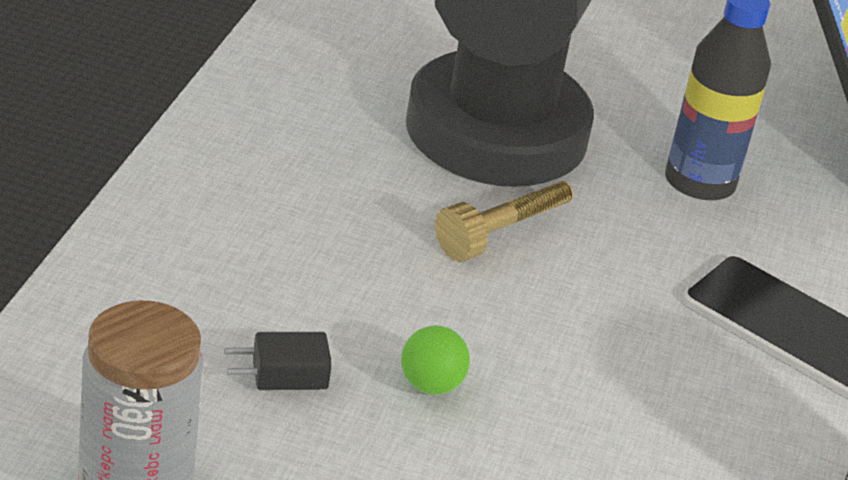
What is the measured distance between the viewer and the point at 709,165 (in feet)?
4.72

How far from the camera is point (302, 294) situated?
131.2 centimetres

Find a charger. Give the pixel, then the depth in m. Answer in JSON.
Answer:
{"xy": [287, 360], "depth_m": 1.222}

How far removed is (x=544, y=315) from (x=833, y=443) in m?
0.20

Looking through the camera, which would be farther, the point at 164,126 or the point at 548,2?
the point at 164,126

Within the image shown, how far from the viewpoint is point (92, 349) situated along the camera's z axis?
42.34 inches

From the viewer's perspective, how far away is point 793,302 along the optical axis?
1.36 meters

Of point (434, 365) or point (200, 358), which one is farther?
point (434, 365)

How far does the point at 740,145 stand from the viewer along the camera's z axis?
4.705 feet

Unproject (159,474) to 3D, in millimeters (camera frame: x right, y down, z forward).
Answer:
(-146, 129, 1112)

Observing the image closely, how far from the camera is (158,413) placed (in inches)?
42.60

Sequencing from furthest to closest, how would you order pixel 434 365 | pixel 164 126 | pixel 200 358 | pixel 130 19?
pixel 130 19, pixel 164 126, pixel 434 365, pixel 200 358

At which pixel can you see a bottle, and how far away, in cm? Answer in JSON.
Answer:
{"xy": [721, 103], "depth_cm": 140.7}

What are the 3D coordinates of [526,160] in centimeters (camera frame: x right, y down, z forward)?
(7.2, -5.6, 142.1)

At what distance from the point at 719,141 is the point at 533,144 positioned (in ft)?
0.43

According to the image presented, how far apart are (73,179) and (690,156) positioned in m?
1.28

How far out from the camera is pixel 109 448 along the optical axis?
109.9 centimetres

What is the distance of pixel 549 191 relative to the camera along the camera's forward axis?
139.4 cm

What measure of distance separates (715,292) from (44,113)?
58.41 inches
